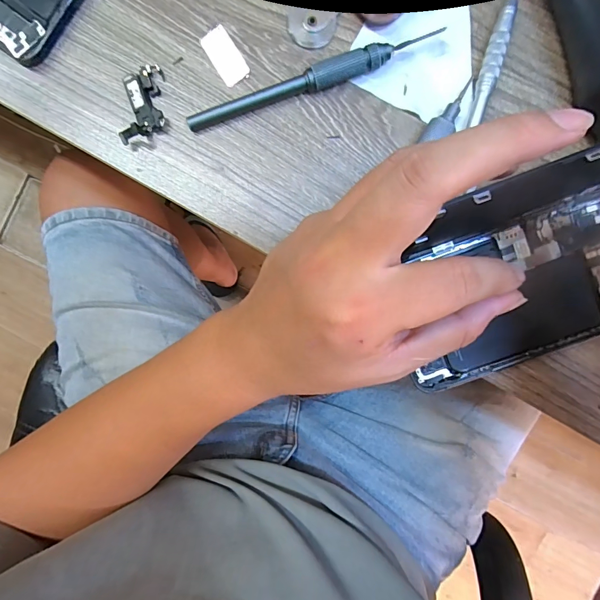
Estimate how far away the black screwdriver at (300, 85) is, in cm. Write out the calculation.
Opposite edges: (189, 128), (445, 28)
Physical size across the line of sight ≈ 15.5 cm
Apparent size = √((445 − 189)² + (128 − 28)²) = 275 px
Focal length ≈ 390 px
Depth = focal length × physical size ÷ apparent size = 390 × 15.5 ÷ 275 = 22.0 cm
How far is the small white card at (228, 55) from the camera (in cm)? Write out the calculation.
Opposite edges: (208, 31), (241, 80)
Physical size across the line of sight ≈ 3.4 cm
Apparent size = √((241 − 208)² + (80 − 31)²) = 59 px
Depth = focal length × physical size ÷ apparent size = 390 × 3.4 ÷ 59 = 22.5 cm
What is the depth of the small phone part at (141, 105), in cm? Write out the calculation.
Opposite edges: (146, 64), (146, 137)
Physical size across the line of sight ≈ 4.1 cm
Apparent size = 137 − 64 = 73 px
Depth = focal length × physical size ÷ apparent size = 390 × 4.1 ÷ 73 = 21.9 cm
